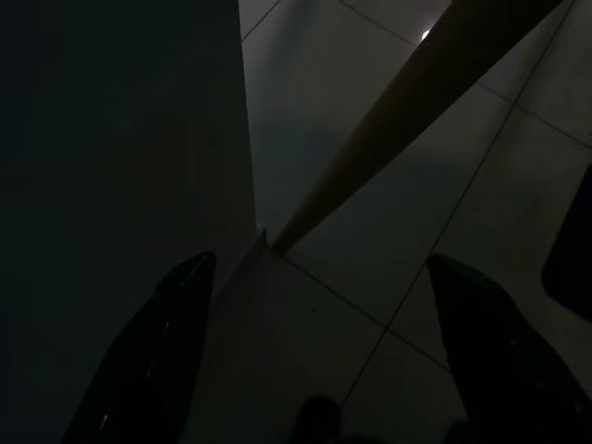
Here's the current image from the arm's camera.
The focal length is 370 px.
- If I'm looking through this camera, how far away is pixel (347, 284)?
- 67.7 cm.
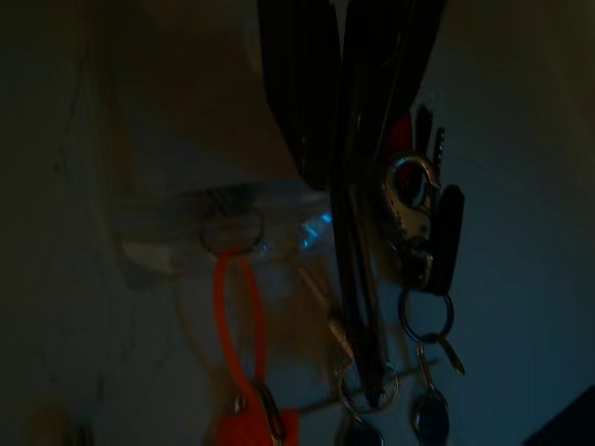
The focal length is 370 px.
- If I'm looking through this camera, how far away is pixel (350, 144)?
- 8.2 cm.
